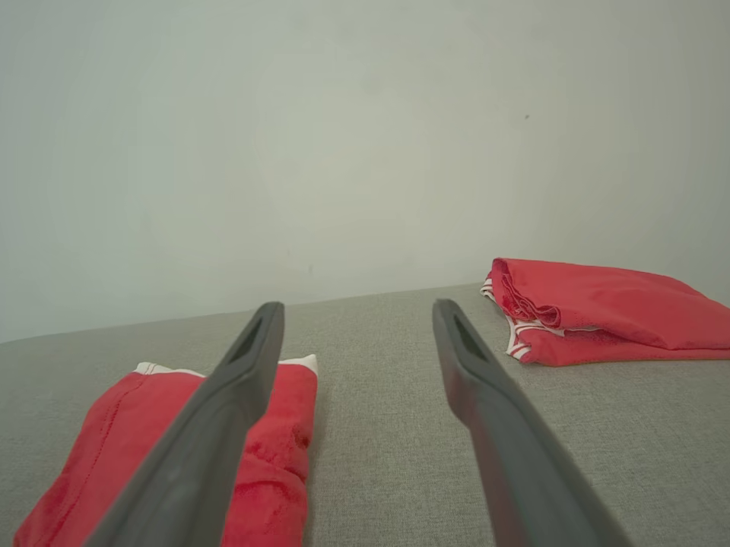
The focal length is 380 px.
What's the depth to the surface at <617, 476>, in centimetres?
21.0

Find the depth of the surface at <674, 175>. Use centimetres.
59.4

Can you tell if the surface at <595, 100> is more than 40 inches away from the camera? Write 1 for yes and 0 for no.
0

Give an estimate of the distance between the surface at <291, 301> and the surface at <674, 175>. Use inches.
27.1

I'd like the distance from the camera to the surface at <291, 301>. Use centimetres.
71.3

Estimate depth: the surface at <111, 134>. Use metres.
0.642

